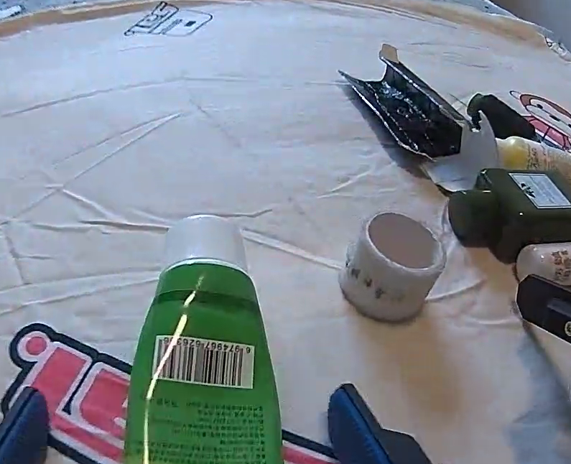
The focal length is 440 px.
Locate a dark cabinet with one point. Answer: I can't find the dark cabinet in this picture.
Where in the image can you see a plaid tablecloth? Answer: No plaid tablecloth in view, so I can't say.
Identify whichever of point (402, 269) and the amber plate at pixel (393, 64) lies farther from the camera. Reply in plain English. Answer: There isn't an amber plate in this view.
